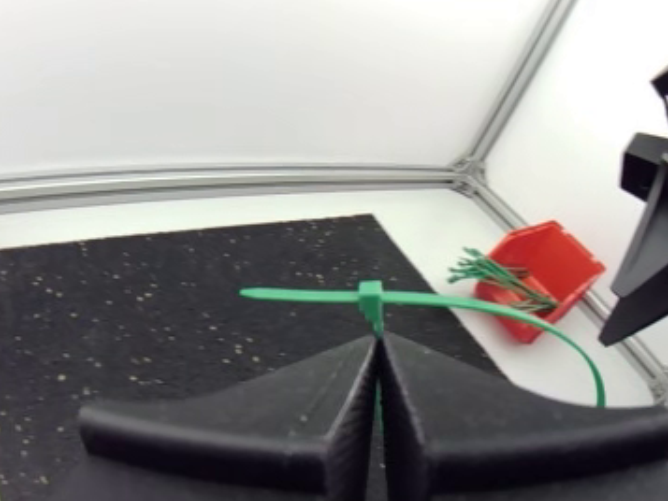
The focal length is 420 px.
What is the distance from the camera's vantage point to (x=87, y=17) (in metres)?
0.385

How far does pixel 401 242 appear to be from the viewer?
718mm

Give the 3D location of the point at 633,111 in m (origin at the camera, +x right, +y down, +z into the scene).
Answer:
(0.581, -0.271, 0.647)

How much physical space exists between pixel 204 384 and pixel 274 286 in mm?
166

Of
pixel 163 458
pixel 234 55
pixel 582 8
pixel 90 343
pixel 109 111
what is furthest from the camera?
pixel 582 8

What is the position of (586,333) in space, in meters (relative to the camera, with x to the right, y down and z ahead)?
(0.482, 0.167, 0.705)

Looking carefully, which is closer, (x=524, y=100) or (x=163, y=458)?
(x=163, y=458)

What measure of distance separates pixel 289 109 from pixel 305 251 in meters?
0.233

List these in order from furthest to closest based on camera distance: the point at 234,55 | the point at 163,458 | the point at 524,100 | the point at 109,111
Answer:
the point at 524,100 > the point at 234,55 > the point at 109,111 > the point at 163,458

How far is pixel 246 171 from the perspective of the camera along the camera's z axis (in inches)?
25.69

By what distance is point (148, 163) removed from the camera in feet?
1.869

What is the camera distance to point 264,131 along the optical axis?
652mm

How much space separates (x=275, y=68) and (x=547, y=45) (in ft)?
1.975

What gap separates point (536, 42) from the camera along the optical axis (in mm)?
765

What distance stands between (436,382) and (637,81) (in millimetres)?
873

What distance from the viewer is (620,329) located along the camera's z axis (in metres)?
0.205

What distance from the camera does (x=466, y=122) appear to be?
0.887m

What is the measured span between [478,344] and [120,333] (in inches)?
17.99

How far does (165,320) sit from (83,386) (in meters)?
0.120

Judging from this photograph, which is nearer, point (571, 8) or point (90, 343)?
point (90, 343)

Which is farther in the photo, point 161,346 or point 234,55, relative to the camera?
point 234,55

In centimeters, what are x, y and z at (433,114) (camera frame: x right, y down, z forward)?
(19.9, -27.7, 81.7)

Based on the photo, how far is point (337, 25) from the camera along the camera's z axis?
0.573 metres
